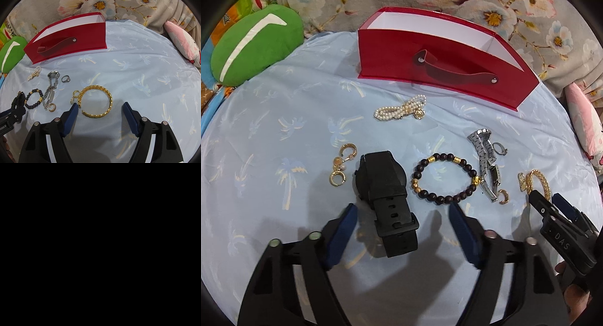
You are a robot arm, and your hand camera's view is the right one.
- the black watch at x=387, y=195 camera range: 10.2 cm
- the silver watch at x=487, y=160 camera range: 16.1 cm
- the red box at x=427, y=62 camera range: 16.9 cm
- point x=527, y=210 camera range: 14.0 cm
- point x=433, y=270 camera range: 10.4 cm
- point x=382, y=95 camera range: 20.0 cm
